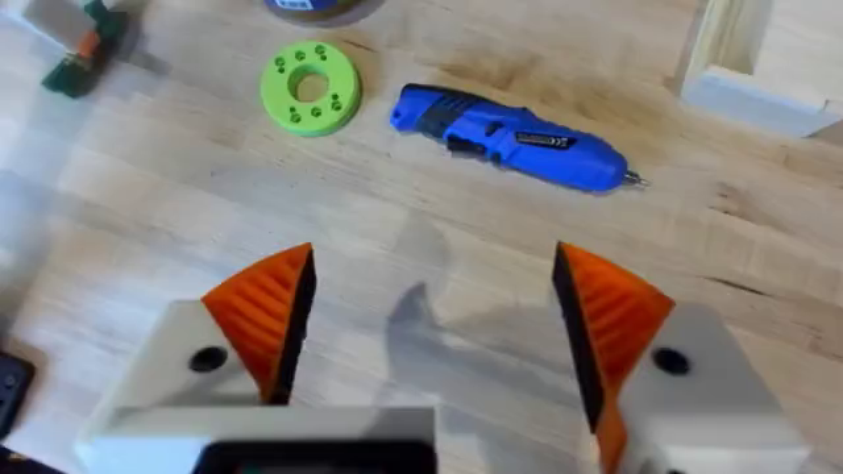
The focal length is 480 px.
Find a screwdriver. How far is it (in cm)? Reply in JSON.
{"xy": [507, 132], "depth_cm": 40.1}
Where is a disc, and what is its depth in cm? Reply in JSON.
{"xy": [312, 90], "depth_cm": 45.5}
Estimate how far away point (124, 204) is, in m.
0.451
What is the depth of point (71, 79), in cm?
45.3
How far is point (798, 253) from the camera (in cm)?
41.6
